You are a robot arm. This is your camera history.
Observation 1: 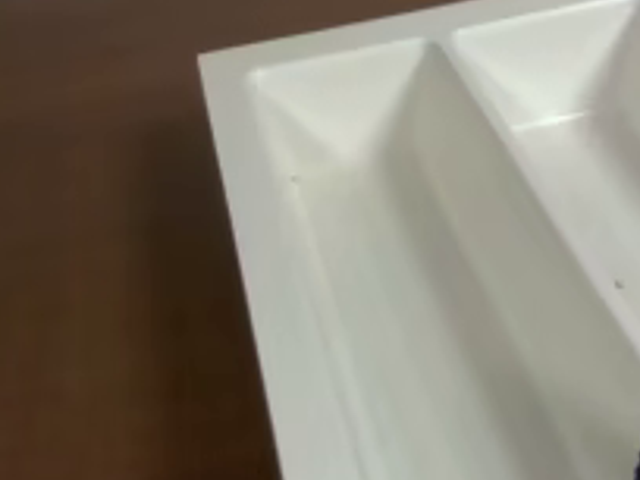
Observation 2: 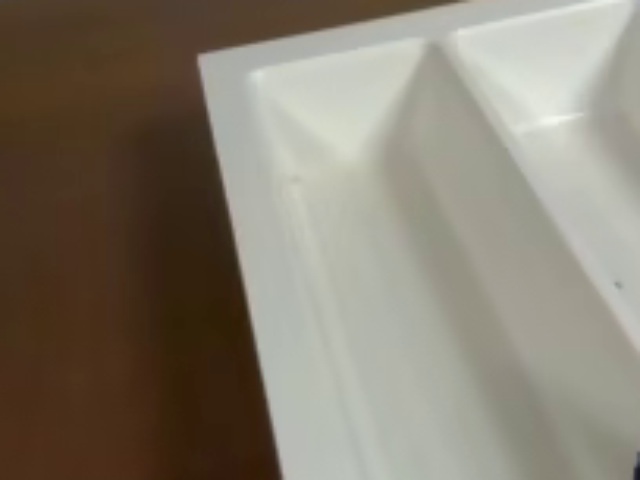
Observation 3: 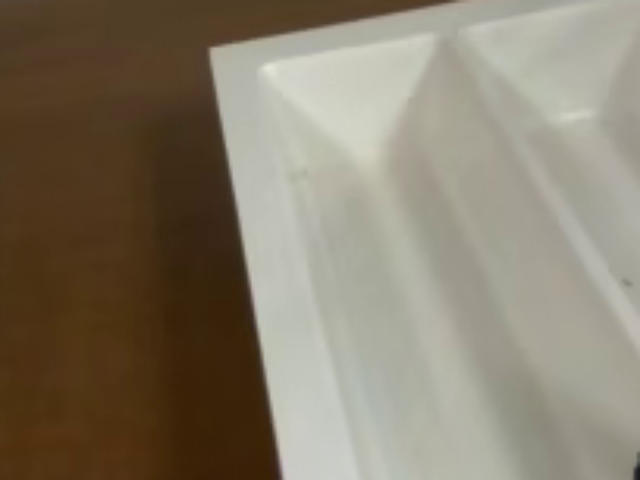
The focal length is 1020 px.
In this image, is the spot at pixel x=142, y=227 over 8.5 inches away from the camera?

yes

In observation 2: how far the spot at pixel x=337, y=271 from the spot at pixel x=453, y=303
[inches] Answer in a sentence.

The straight-line distance between the spot at pixel x=337, y=271 and the spot at pixel x=453, y=303 is 1.7 inches.

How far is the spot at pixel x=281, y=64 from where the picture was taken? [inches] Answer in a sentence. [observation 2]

The range from the camera to the spot at pixel x=281, y=64 is 15.8 inches.

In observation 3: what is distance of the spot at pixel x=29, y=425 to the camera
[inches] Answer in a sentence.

Along the camera's viewing axis, the spot at pixel x=29, y=425 is 13.0 inches out.

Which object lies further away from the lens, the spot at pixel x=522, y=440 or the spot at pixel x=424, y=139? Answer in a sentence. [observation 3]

Between the spot at pixel x=522, y=440 and the spot at pixel x=424, y=139, the greater distance from the camera belongs to the spot at pixel x=424, y=139.

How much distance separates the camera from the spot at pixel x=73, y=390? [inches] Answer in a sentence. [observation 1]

Measured from the camera, the spot at pixel x=73, y=390 is 13.4 inches away.

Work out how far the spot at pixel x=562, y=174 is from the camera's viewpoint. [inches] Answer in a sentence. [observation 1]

From the look of it, the spot at pixel x=562, y=174 is 16.0 inches from the camera.

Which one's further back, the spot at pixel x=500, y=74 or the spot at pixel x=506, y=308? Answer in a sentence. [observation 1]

From the camera's viewpoint, the farther of the spot at pixel x=500, y=74 and the spot at pixel x=506, y=308 is the spot at pixel x=500, y=74.

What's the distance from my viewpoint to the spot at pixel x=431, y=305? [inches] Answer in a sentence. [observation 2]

Relative to the camera, the spot at pixel x=431, y=305 sits at a depth of 14.2 inches.

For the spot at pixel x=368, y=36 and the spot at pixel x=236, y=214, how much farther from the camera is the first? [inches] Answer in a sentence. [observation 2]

Behind the spot at pixel x=236, y=214, at a greater camera distance, sits the spot at pixel x=368, y=36, by 2.9 inches.

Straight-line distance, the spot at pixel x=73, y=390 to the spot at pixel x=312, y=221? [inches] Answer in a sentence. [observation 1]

The distance separating the spot at pixel x=73, y=390 and the spot at pixel x=312, y=221 is roughly 4.6 inches.

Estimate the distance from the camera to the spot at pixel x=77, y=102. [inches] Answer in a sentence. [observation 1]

The distance from the camera to the spot at pixel x=77, y=102 is 19.0 inches.

